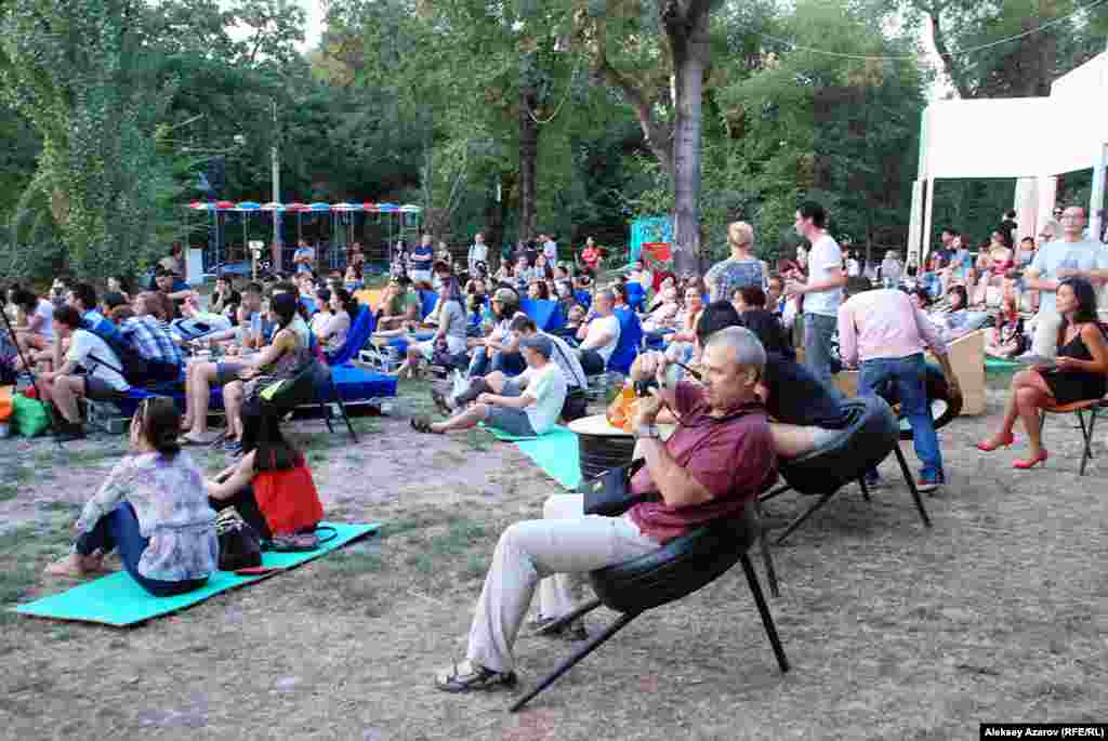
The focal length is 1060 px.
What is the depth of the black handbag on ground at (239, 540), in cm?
533.6
